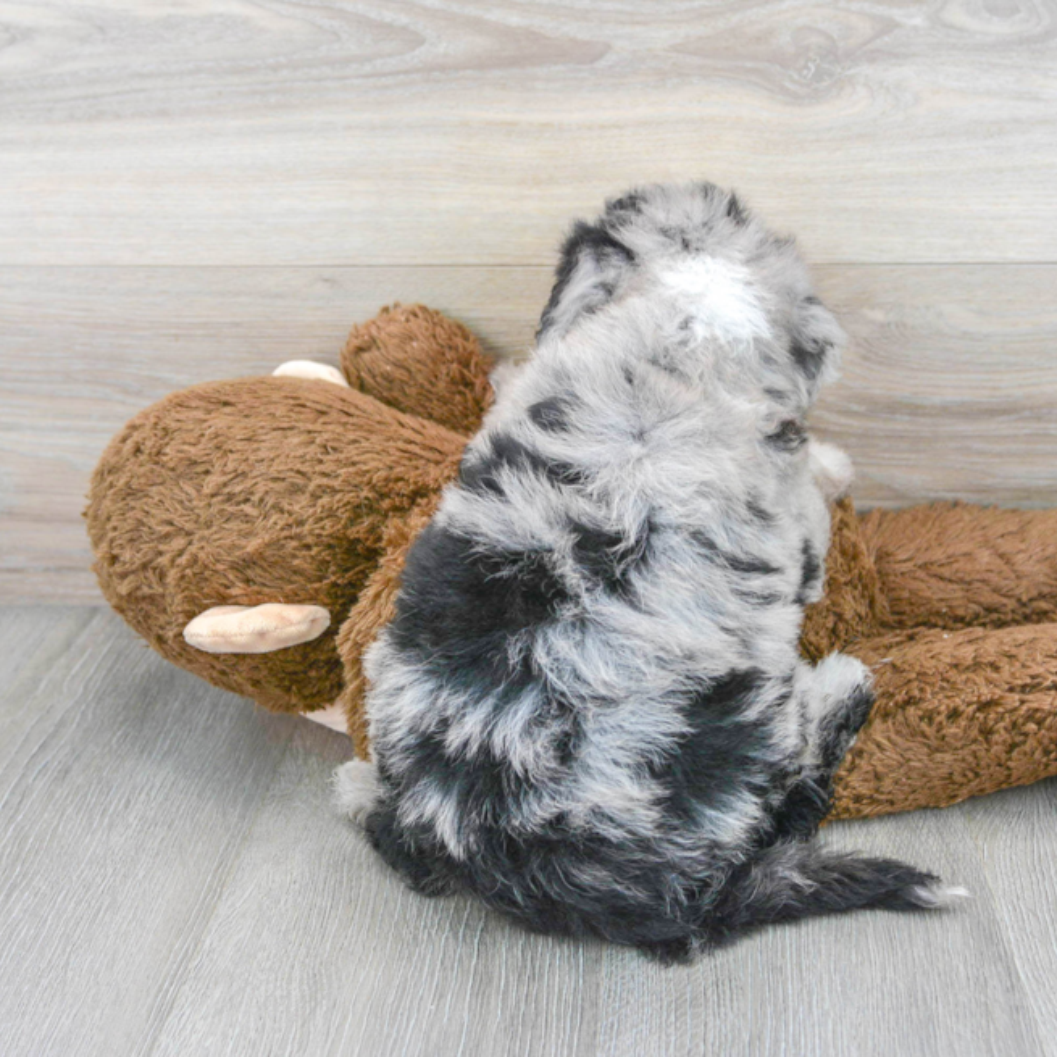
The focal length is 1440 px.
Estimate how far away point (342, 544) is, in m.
0.573
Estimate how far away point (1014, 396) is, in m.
0.676
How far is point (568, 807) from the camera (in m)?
0.506
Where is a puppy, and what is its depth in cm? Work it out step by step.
Pixel: (630, 610)
Edge pixels: (591, 933), (694, 184)
Size in pixels = √((694 - 591)² + (933 - 184)²) = 756 px
Real size ≈ 27.3 cm
Distance = focal length · real size / size in pixels = 1440 · 27.3 / 756 = 52.0 cm
